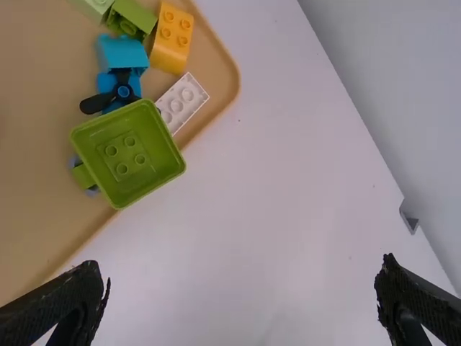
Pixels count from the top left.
To face the white studded block at 186,96 head-on, the arm should shift in its camera frame up.
Lining the jaws up with the orange-yellow block at 173,36 requires a translation of 6 centimeters to the left and 7 centimeters up.
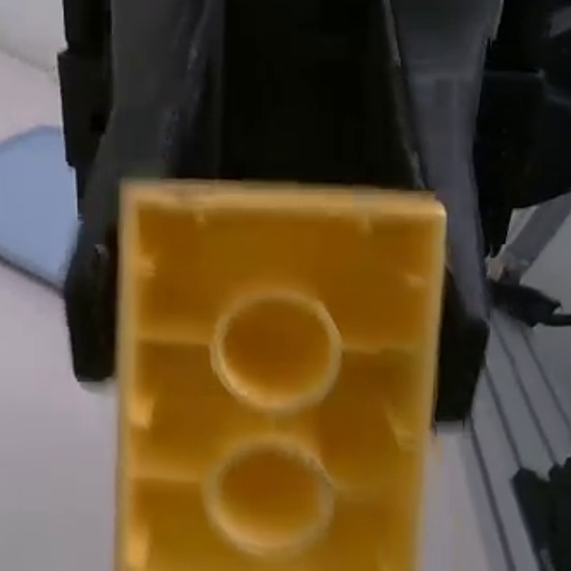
To face the yellow block at 281,303 head-on, the arm should shift in its camera frame up.
